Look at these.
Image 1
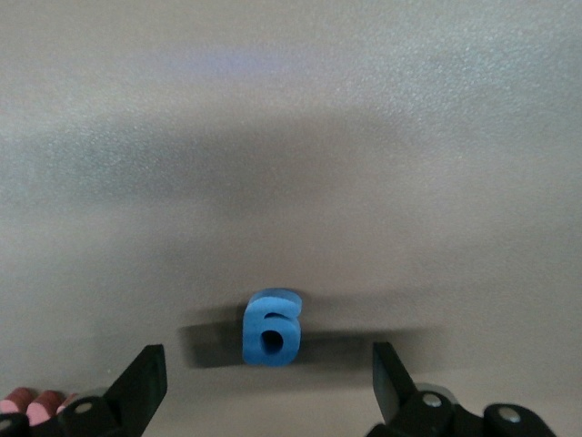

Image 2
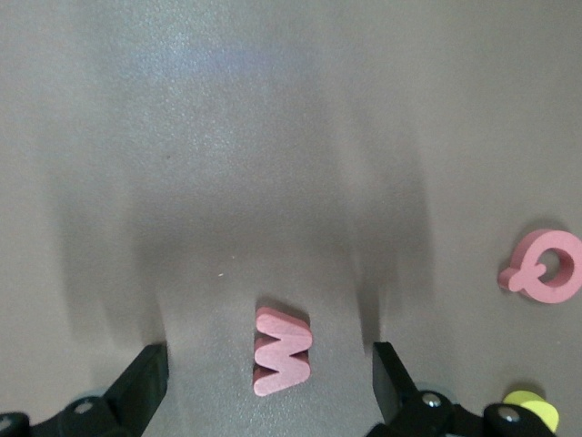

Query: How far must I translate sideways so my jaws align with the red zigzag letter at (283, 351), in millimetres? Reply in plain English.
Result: Roughly 7 mm right for the red zigzag letter at (283, 351).
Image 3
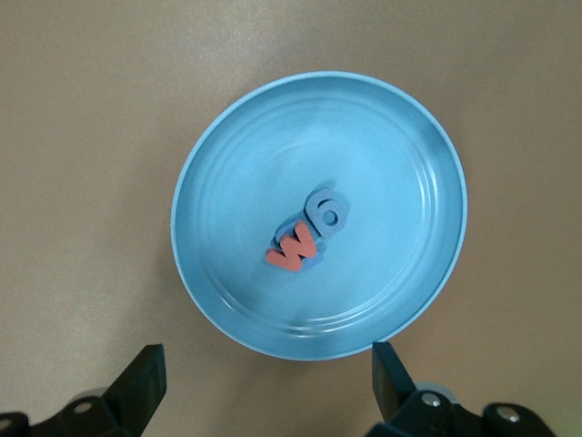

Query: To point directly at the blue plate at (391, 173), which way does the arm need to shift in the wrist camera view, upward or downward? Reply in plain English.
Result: Up from the camera's view.
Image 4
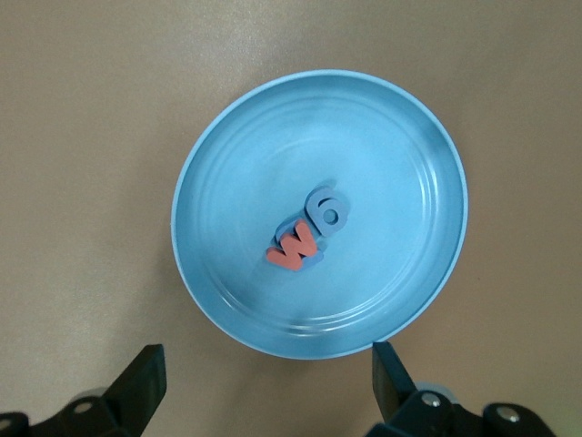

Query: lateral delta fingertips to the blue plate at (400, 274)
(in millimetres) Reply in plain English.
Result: Just about 94 mm right.
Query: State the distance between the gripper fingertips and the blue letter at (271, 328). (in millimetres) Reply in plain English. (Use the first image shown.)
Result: approx 28 mm
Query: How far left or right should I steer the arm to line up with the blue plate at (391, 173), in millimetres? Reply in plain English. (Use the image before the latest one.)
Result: About 80 mm right, I think.
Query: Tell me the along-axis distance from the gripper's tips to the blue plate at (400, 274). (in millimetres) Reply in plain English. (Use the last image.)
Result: Close to 104 mm.
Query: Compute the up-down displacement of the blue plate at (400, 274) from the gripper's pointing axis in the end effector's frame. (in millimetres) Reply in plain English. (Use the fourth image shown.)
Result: You need 6 mm up.
